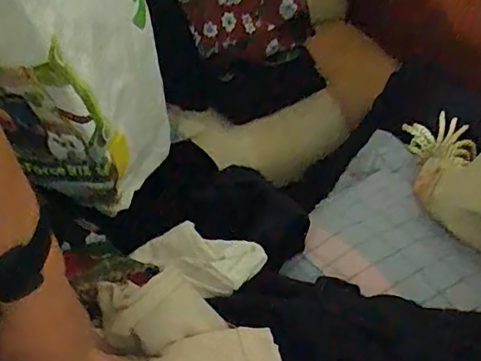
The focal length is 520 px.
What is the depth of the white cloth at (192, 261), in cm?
56.5
